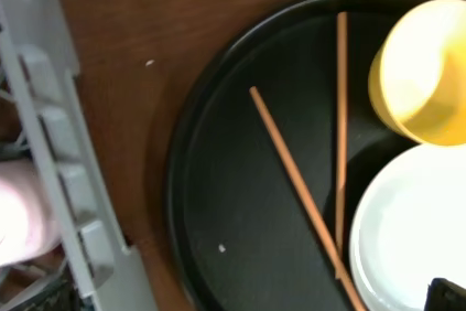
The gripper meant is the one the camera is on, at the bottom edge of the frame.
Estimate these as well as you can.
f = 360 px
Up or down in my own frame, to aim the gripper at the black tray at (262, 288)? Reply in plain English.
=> In the tool frame, pointing straight at the black tray at (262, 288) requires the gripper to move down.
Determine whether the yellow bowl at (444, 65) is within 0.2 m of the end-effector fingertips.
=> No.
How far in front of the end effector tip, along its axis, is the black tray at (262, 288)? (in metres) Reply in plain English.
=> Counting only the direction the gripper points, the black tray at (262, 288) is ahead of the jaw tips by 0.175 m.
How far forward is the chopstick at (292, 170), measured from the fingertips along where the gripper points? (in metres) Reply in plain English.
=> Only counting the approach direction, the chopstick at (292, 170) is forward of the fingertip plane by 0.217 m.
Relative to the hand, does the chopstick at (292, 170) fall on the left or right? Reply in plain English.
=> For alignment with the chopstick at (292, 170), the direction of travel is right.
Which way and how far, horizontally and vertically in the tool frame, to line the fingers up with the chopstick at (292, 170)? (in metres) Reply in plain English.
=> The in-plane displacement from the gripper axis to the chopstick at (292, 170) amounts to 0.033 m to the right and 0.066 m down.
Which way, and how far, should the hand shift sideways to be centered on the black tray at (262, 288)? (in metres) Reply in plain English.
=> Measured left/right from the fingertips, the black tray at (262, 288) sits 0.007 m to the right.
